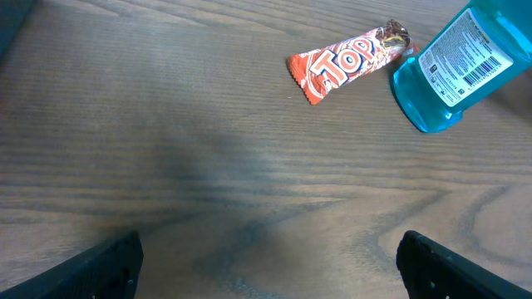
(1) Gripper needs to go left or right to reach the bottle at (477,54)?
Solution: right
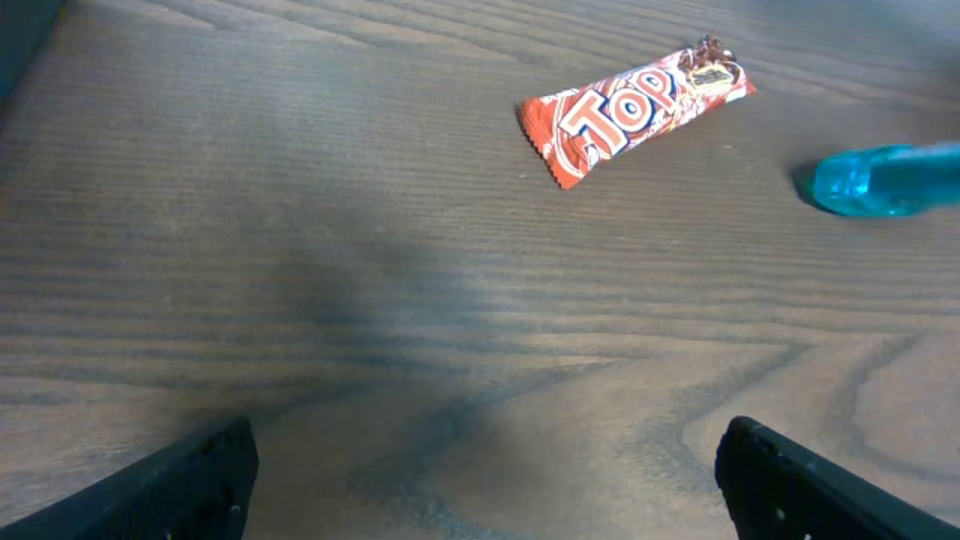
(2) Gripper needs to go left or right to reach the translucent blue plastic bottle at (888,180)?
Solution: right
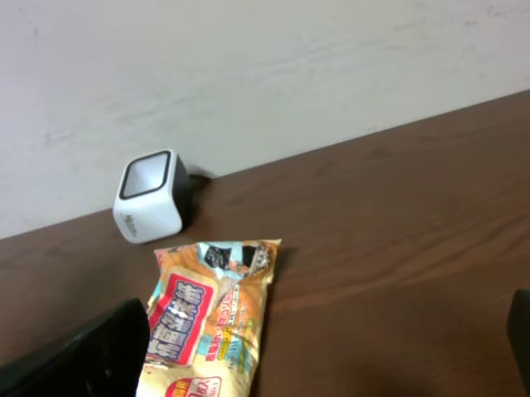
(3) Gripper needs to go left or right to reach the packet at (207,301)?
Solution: left
